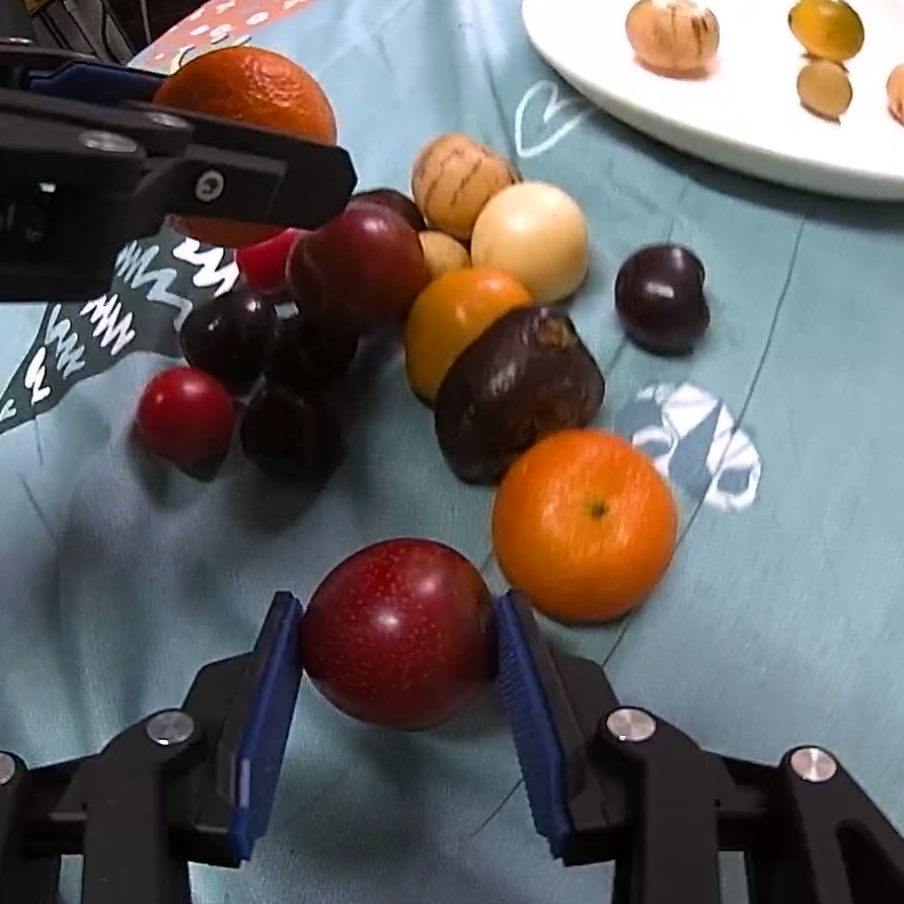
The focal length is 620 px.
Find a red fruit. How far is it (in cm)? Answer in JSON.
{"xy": [395, 631], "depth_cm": 10.1}
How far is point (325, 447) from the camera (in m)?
0.181
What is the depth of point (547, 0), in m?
0.249
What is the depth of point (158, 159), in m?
0.078
